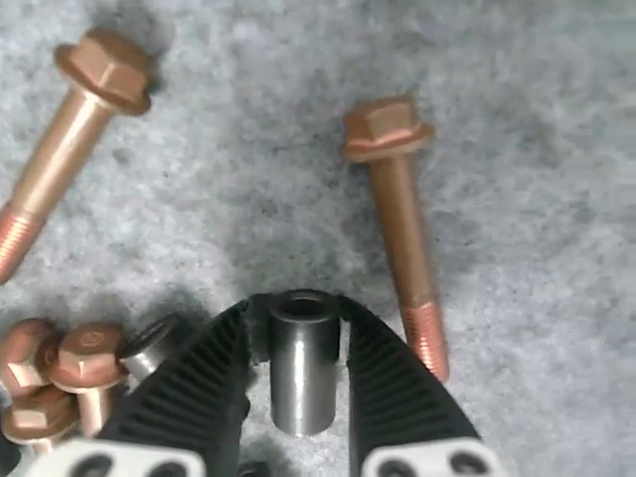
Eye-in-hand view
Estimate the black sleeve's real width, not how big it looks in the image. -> It's about 0.6 inches across.
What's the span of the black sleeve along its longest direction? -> 1.4 inches, roughly.
